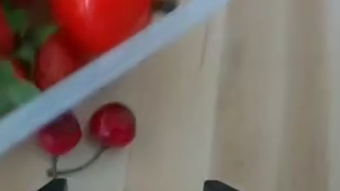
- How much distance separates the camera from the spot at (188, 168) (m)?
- 0.212 meters.
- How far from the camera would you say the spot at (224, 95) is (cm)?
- 23.6 centimeters.
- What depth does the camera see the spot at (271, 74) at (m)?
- 0.255 meters.
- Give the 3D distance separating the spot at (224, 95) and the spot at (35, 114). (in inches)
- 5.6 inches.
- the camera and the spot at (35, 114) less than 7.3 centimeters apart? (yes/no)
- No.
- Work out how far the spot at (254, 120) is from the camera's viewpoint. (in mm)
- 240 millimeters.
